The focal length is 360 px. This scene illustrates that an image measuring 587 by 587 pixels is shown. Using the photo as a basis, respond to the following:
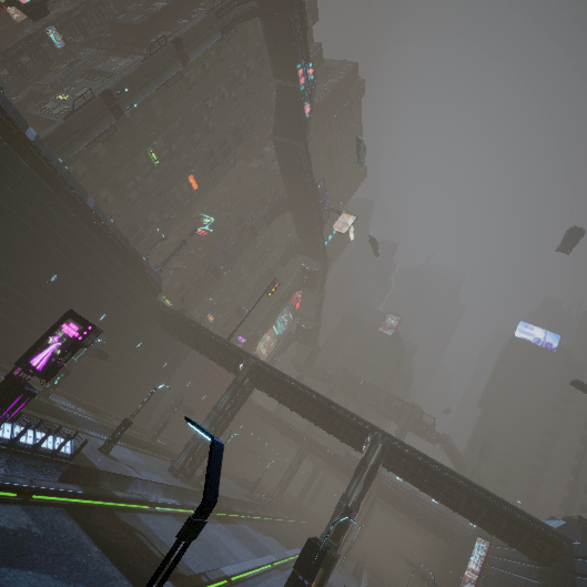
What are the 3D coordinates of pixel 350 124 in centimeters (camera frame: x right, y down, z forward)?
(1268, -3738, 8160)

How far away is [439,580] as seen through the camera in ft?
155

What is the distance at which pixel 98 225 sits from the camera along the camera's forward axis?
30.9m

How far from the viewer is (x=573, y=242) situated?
44177 mm

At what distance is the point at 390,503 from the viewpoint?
5415 centimetres

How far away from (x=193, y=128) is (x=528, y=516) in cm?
5086

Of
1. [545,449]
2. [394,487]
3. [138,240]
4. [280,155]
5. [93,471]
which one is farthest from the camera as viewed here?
[545,449]

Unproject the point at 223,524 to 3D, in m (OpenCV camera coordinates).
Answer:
(-6.22, 20.59, 30.48)

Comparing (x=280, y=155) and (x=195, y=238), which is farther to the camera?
(x=195, y=238)

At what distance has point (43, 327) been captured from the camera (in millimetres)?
29282

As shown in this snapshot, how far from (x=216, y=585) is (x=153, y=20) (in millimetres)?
53365

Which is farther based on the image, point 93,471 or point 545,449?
point 545,449

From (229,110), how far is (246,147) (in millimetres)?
6426

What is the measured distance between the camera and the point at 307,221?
2301 inches

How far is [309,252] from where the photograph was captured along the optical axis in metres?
65.7

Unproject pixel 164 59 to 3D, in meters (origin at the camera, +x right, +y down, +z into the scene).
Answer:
(-11.89, -21.50, 34.43)

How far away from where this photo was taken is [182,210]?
50885mm

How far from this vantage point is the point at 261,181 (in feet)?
210

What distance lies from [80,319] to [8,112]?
1565 cm

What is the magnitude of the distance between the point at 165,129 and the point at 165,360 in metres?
27.3

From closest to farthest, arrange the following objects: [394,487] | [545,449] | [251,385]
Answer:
1. [251,385]
2. [394,487]
3. [545,449]

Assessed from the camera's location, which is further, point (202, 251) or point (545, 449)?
point (545, 449)

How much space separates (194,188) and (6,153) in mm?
27126
